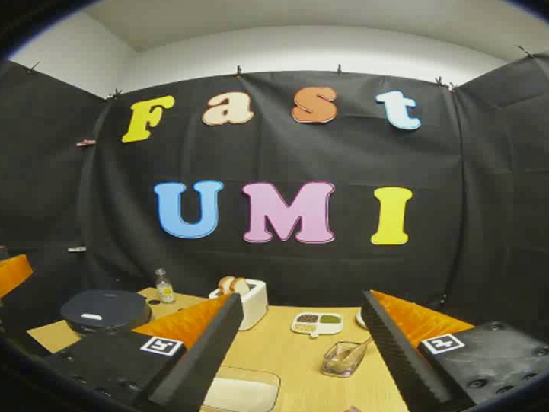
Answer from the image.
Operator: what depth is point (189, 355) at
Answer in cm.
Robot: 6.8 centimetres
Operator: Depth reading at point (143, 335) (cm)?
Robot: 7.3 centimetres
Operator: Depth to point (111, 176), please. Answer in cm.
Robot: 90.7 centimetres
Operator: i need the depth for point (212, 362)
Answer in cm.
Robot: 7.9 centimetres
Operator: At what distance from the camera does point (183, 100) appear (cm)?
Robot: 92.2 centimetres
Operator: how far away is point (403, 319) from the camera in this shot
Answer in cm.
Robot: 8.6 centimetres
